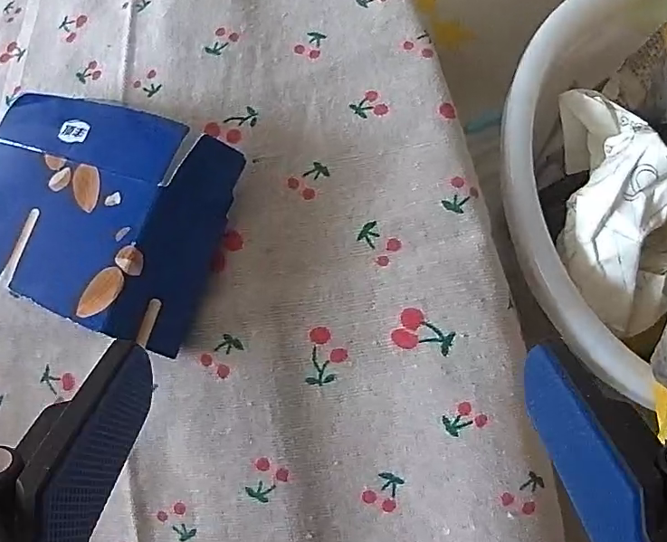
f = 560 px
excess range of the spot at (135, 16) relative to the spot at (210, 527) (inches):
2
the spot at (542, 16) depth (inches):
21
direct distance the spot at (135, 16)–the spot at (210, 527) (inches):
8
the spot at (238, 403) range from camera (inches):
6
the spot at (367, 445) → the spot at (210, 393) length (inches):
2
camera range to the spot at (210, 393) (inches):
6
the spot at (367, 445) depth (inches):
6
